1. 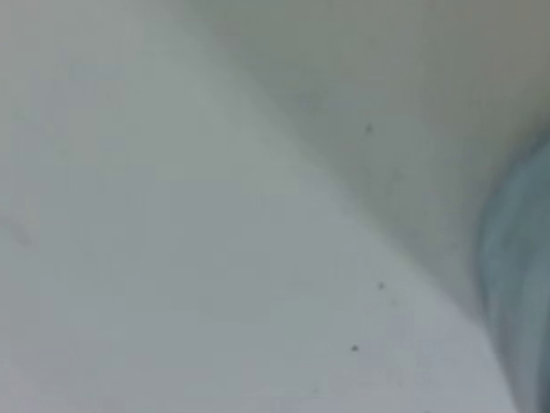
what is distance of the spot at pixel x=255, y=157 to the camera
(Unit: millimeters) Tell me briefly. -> It's roughly 208 millimetres from the lens.
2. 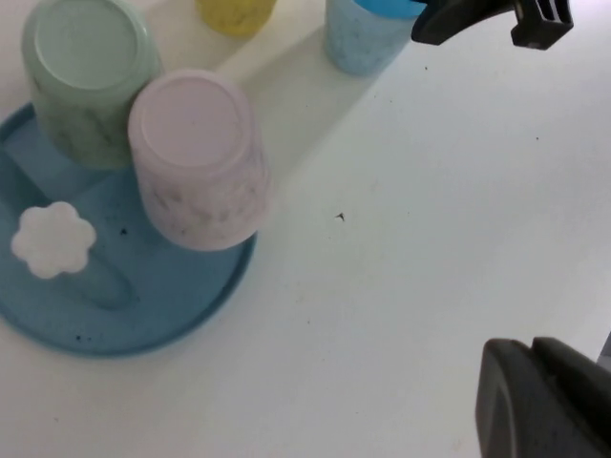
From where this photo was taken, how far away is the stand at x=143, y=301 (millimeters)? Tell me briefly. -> Close to 377 millimetres.
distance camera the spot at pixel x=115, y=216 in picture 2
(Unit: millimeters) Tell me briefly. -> It's roughly 388 millimetres from the lens.
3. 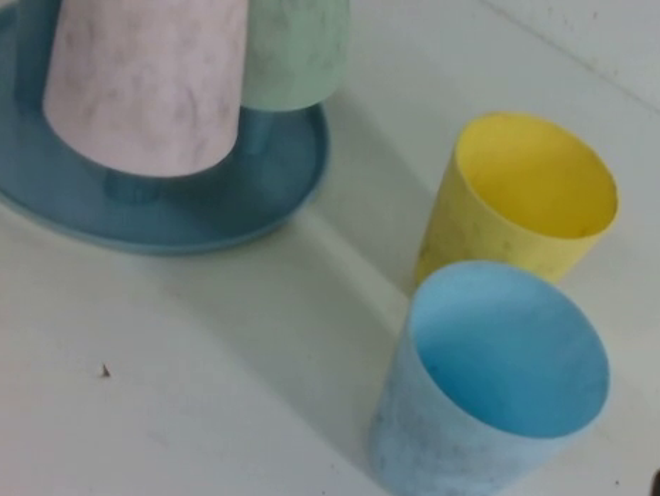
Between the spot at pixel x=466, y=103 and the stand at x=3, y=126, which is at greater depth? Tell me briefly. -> The spot at pixel x=466, y=103 is further away.
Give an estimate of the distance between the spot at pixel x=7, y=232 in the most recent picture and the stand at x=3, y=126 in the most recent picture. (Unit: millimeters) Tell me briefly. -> 60 millimetres or so.
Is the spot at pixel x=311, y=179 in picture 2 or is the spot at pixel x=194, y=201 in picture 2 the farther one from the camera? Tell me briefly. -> The spot at pixel x=311, y=179 in picture 2 is more distant.
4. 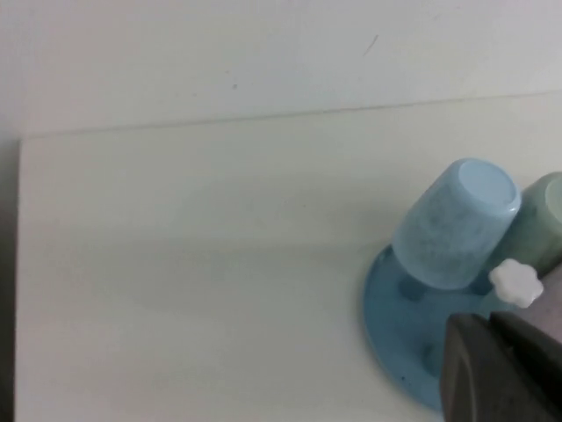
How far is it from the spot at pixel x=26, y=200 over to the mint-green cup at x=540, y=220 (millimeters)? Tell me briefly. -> ~452 millimetres
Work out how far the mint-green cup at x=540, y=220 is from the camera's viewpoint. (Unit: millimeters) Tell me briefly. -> Roughly 385 millimetres.
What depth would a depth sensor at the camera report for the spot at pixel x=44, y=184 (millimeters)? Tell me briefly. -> The depth is 531 millimetres.
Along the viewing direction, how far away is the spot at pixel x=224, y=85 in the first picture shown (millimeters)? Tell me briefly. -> That's 205 millimetres.
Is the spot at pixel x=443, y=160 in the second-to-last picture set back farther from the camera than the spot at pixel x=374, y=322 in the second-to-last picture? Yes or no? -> yes
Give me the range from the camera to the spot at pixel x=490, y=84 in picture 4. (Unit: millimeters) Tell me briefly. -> Approximately 660 millimetres.
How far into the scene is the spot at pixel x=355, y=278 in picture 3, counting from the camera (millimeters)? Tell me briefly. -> Looks like 414 millimetres.
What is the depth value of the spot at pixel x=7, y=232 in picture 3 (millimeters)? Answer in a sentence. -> The spot at pixel x=7, y=232 in picture 3 sits about 378 millimetres away.
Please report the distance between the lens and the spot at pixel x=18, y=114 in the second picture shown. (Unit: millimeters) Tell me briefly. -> It's about 398 millimetres away.
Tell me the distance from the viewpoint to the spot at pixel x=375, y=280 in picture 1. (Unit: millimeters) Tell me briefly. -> Its depth is about 212 millimetres.
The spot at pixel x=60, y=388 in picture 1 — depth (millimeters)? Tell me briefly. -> Its depth is about 212 millimetres.
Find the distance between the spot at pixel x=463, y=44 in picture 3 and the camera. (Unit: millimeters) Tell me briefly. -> Somewhere near 569 millimetres.
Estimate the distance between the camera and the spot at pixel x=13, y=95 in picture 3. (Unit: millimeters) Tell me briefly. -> It's roughly 424 millimetres from the lens.
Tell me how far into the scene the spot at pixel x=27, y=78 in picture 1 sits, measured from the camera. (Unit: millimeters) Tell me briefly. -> It's roughly 204 millimetres from the lens.
